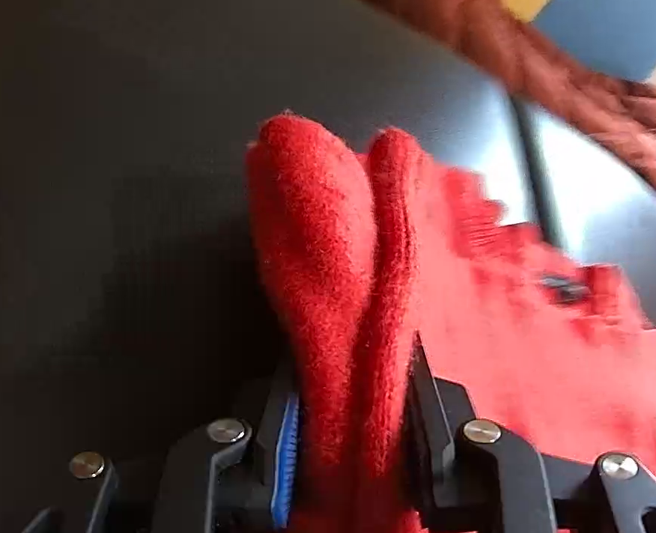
Hey, which is nearer the camera, the surface at column 373, row 275 or the surface at column 140, row 519? That's the surface at column 140, row 519.
The surface at column 615, row 42 or the surface at column 214, row 509: which one is farther away from the camera? The surface at column 615, row 42.
Checking: how far is the surface at column 80, row 174 from my camera right now? In cm, please. Around 19.4cm.
what depth is the surface at column 10, row 138 at
In cm, please. Depth: 18.2cm.
What distance is the surface at column 156, row 160 from the camera at? In cm, please. It's 21.7cm away.
Based on this photo, what's the distance between the surface at column 214, row 509 and the surface at column 10, row 138? In cm, please. Best guess: 20.6cm.
